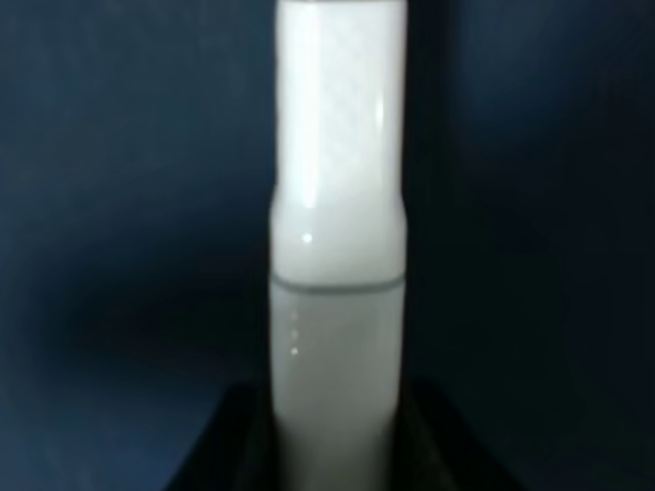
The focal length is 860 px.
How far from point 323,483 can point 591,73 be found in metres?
0.068

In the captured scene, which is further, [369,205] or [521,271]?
[521,271]

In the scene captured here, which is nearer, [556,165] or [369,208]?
[369,208]

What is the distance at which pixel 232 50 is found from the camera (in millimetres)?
119

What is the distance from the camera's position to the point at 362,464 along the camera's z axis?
0.106 metres

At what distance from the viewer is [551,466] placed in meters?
0.143

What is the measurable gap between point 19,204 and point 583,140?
8.2cm

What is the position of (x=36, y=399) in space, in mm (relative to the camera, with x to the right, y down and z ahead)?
(-45, 24, 134)

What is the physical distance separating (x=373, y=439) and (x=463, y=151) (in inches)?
1.75

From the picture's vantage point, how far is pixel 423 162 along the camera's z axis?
0.126m

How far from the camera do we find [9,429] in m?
0.135

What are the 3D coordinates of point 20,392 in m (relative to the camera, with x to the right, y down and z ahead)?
(-0.047, 0.023, 0.133)

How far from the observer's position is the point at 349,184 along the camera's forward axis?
0.323ft

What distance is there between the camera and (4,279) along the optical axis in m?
0.128

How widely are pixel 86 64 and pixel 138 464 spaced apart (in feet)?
0.205

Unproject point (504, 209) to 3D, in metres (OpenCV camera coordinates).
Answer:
(0.026, -0.005, 0.130)

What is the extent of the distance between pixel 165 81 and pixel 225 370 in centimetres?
4.4

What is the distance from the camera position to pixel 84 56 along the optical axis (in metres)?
0.119

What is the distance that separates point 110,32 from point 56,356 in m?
0.050

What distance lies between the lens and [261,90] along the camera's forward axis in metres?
0.121

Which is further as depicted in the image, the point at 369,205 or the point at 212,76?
the point at 212,76
